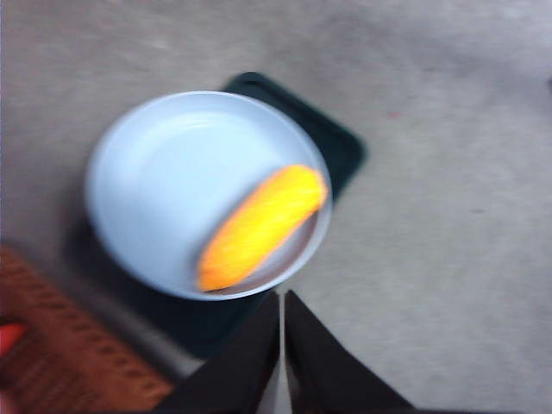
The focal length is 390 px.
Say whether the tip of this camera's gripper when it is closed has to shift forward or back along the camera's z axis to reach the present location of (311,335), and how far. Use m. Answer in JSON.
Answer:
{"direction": "back", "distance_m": 0.032}

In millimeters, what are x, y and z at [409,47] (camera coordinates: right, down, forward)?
(159, -200, 493)

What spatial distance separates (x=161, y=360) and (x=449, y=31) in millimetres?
513

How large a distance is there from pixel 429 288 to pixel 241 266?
0.182m

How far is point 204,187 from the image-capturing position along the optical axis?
36.5 centimetres

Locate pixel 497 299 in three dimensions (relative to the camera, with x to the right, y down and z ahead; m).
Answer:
(0.200, 0.086, 0.366)

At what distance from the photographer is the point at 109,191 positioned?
32.7 centimetres

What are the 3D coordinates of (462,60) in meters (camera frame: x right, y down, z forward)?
(0.227, -0.185, 0.495)

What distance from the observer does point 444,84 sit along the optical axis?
0.474m

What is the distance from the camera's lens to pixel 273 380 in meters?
0.108

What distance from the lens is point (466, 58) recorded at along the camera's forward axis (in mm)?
498

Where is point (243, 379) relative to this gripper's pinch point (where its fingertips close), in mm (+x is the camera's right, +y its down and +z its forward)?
(-8, 3, -49)

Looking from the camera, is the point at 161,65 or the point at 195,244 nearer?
the point at 195,244

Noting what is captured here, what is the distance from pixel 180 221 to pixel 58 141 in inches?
5.81

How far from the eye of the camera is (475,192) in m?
0.414

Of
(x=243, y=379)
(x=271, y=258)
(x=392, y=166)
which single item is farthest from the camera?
(x=392, y=166)

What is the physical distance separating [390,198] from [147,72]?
0.957 feet

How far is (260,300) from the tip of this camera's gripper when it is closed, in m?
0.218

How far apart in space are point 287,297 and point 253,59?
15.39 inches

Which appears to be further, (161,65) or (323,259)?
(161,65)

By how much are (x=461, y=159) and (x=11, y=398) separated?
0.456 meters

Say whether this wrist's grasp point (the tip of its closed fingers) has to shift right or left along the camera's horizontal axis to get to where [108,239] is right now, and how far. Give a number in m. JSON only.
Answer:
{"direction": "left", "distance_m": 0.135}

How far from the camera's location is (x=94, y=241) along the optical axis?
340mm

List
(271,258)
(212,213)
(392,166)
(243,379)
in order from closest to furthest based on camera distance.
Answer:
(243,379), (271,258), (212,213), (392,166)

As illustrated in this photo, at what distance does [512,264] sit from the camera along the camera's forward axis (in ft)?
1.260

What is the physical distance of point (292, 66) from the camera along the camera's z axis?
454mm

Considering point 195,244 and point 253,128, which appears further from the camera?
point 253,128
